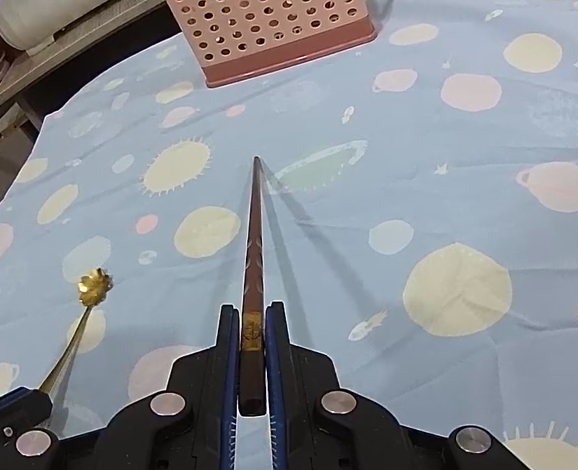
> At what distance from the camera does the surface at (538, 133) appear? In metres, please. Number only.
0.244
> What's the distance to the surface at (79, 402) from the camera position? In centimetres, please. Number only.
22.4
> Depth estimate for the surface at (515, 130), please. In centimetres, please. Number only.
25.2
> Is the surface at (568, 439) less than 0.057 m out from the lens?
No.
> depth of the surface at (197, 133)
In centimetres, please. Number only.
37.5
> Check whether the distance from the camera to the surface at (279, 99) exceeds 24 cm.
Yes.
